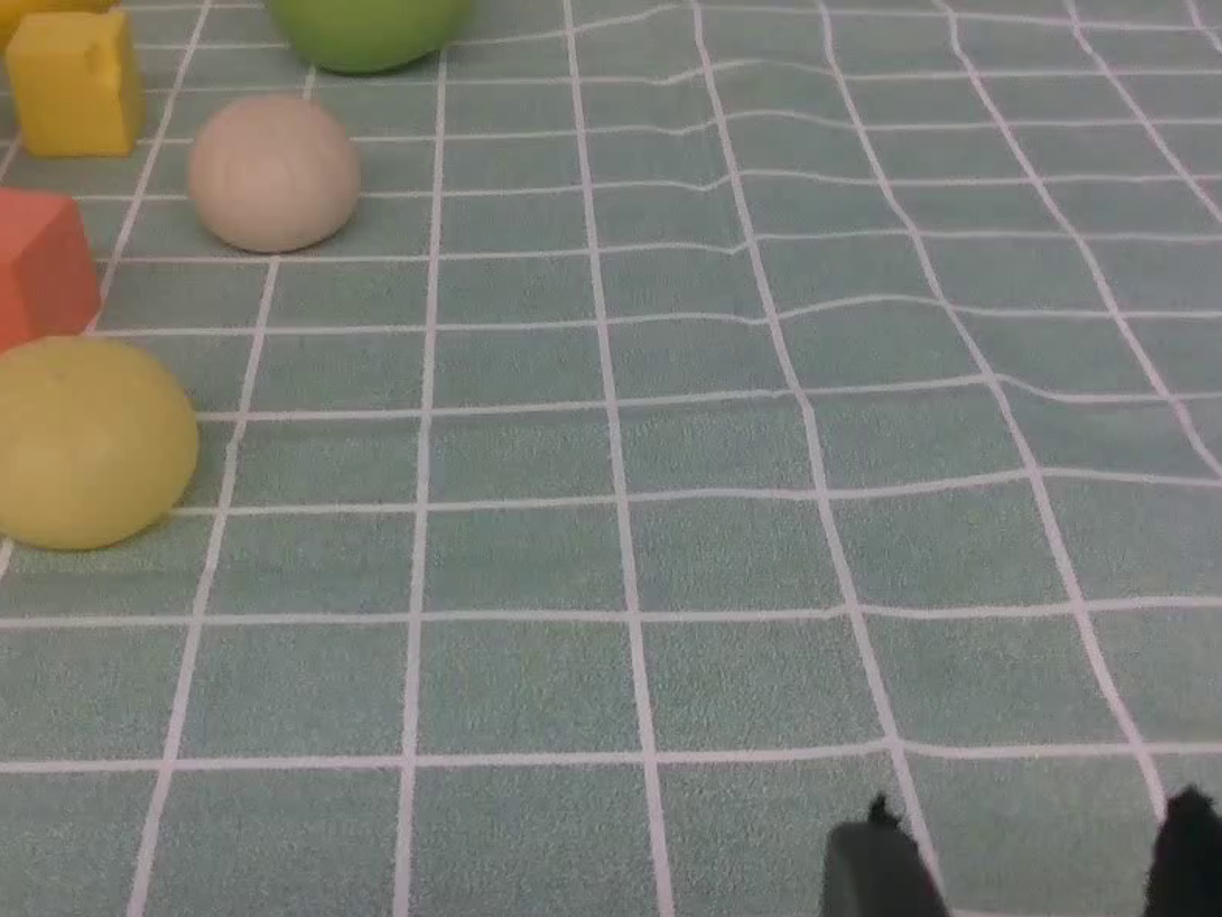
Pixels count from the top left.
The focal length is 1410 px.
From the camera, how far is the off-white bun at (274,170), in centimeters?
From the viewpoint of this photo, the off-white bun at (274,170) is 41.2 centimeters away.

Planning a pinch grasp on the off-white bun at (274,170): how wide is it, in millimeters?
The physical width of the off-white bun at (274,170) comes out to 51 millimeters.

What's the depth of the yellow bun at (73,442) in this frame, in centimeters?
The yellow bun at (73,442) has a depth from the camera of 31.6 centimeters.

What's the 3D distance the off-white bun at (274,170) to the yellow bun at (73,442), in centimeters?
The Euclidean distance from the off-white bun at (274,170) to the yellow bun at (73,442) measures 13.5 centimeters.

